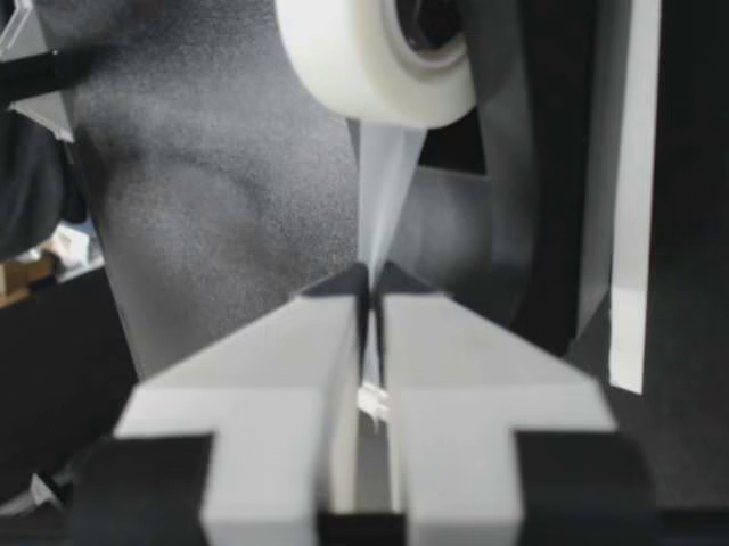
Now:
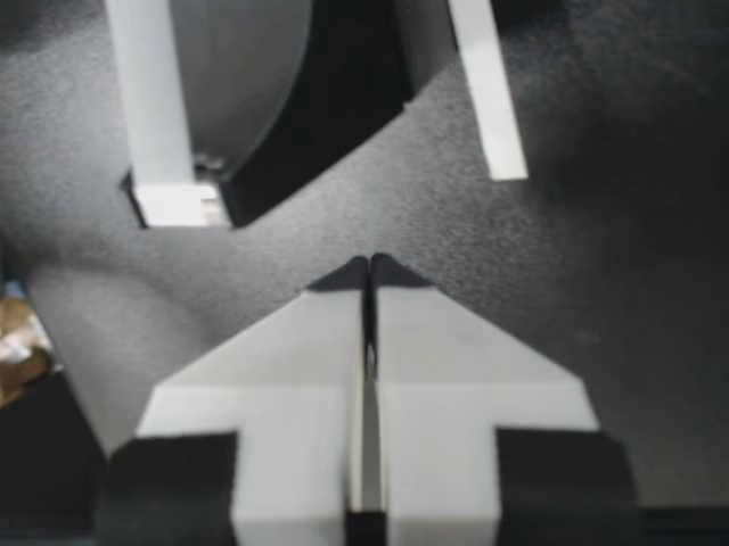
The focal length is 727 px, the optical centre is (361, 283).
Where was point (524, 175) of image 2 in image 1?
[637, 388]
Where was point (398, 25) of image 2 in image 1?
[576, 286]
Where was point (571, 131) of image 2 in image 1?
[688, 376]
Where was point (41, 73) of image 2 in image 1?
[193, 124]
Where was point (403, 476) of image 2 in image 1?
on the gripper
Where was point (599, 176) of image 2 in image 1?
[702, 415]
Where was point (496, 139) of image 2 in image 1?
[620, 354]
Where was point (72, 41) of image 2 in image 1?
[234, 116]
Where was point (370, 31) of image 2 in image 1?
[558, 297]
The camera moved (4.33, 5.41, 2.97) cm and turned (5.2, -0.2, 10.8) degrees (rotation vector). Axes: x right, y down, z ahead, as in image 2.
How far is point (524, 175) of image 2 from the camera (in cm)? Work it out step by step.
In image 1: (637, 388)
Lens distortion: small
Without the rotation = (637, 388) rotated by (-5.2, 0.2, -10.8) degrees = (665, 401)
Shift in y = 401 - 175 = 226 px
Pixels from centre = 401 - 283 = 118 px
Depth = (focal length · move down - pixels from centre · move ahead) / shift = (727 · 5.41 - 118 · 2.97) / 226 = (3933.07 - 350.46) / 226 = 3582.61 / 226 = 15.9 cm
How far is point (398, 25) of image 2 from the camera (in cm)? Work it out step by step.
In image 1: (576, 286)
Lens distortion: small
Without the rotation = (576, 286) rotated by (-5.2, 0.2, -10.8) degrees = (582, 311)
Shift in y = 311 - 25 = 286 px
Pixels from centre = 311 - 283 = 28 px
Depth = (focal length · move down - pixels from centre · move ahead) / shift = (727 · 5.41 - 28 · 2.97) / 286 = (3933.07 - 83.16) / 286 = 3849.91 / 286 = 13.5 cm
